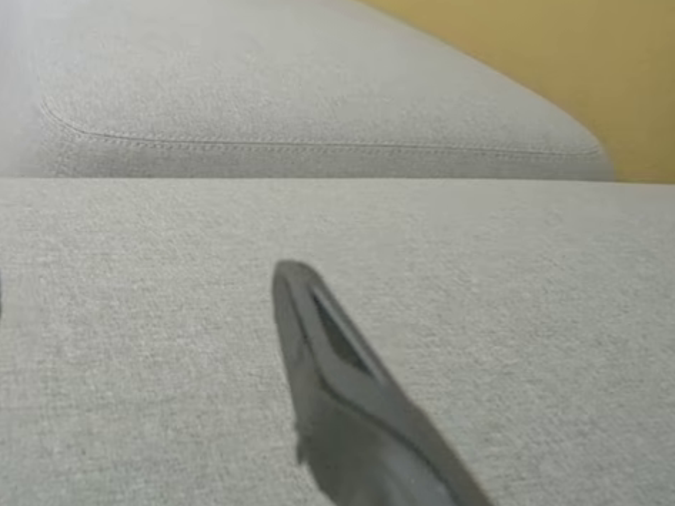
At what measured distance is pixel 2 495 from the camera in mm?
159

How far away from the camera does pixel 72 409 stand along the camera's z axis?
7.49 inches

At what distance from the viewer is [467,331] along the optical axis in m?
0.28

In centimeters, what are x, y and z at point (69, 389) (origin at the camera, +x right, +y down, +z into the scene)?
(-7.7, 4.1, 19.6)

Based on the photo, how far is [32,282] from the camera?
23.8 cm

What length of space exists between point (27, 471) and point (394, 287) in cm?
16.7

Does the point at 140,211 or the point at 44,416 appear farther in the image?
the point at 140,211

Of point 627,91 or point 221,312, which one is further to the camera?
point 627,91

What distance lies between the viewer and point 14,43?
0.73 metres

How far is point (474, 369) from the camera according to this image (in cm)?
25.7

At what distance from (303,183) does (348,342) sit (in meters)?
0.30

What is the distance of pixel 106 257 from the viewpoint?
0.876 ft

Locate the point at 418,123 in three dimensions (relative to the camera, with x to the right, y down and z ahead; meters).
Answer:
(0.066, -0.112, 0.638)

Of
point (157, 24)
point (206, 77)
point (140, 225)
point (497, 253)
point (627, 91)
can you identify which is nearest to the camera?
point (140, 225)

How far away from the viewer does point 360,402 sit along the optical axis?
8.2 centimetres

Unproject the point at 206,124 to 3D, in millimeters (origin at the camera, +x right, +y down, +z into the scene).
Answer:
(-101, -102, 548)

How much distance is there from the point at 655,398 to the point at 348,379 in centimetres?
21.2

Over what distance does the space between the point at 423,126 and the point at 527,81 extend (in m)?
0.31

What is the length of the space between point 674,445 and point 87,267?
202 mm

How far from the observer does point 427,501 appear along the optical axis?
0.243 ft

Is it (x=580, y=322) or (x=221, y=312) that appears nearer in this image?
(x=221, y=312)

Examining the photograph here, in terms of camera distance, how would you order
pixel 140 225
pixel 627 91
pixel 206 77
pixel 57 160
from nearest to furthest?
pixel 140 225
pixel 57 160
pixel 206 77
pixel 627 91

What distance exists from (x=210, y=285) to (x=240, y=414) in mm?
69
